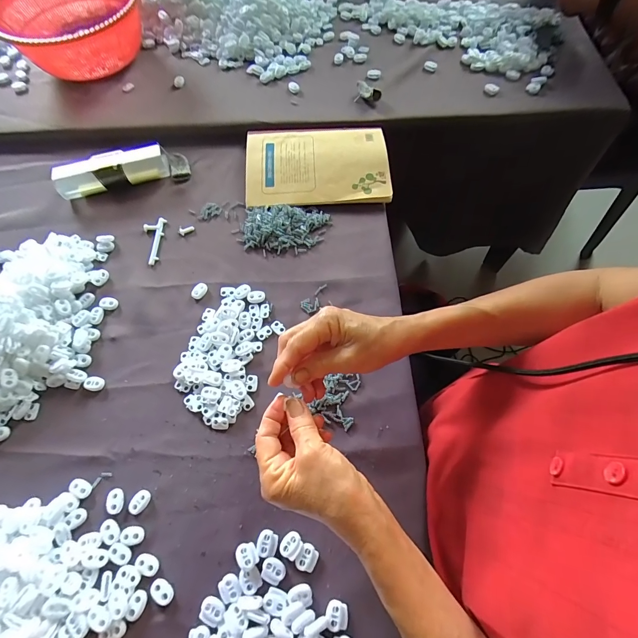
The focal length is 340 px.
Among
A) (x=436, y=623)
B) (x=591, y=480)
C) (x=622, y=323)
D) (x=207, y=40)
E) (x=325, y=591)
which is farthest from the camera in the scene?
(x=207, y=40)

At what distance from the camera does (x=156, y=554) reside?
1.073 ft

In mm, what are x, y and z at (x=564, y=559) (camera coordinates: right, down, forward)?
(141, 138, 195)

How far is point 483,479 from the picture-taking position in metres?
0.29

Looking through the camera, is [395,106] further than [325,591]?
Yes

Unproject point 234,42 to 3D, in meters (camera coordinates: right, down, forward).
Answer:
(-0.151, -0.494, 0.606)

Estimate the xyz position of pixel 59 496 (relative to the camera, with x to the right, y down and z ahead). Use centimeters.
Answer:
(-26.4, 18.1, 34.5)

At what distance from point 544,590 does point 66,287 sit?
1.772 ft

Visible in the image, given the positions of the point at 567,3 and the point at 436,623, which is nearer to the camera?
the point at 436,623

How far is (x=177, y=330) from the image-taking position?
41.8 centimetres

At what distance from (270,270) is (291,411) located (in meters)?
0.22

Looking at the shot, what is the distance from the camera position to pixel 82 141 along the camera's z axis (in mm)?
547

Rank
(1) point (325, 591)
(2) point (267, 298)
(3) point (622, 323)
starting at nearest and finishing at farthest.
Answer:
1. (3) point (622, 323)
2. (1) point (325, 591)
3. (2) point (267, 298)

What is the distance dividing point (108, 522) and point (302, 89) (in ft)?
2.16

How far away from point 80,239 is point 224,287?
0.23 metres

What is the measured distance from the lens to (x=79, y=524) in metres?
0.34

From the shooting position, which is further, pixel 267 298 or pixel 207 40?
pixel 207 40

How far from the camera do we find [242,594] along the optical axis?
30.8 cm

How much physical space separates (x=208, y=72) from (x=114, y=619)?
770mm

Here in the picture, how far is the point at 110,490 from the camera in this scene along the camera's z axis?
0.35 m

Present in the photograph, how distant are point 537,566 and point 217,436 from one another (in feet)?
0.96

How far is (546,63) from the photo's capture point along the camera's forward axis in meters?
0.59

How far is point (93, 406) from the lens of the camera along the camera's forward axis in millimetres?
386
